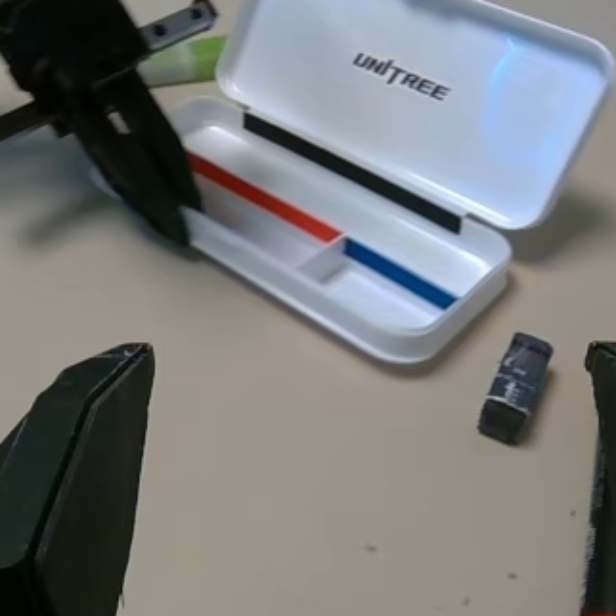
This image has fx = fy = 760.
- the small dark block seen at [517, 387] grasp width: 2 centimetres
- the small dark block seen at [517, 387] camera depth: 27 centimetres
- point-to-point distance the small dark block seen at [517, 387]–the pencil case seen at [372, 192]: 14 centimetres
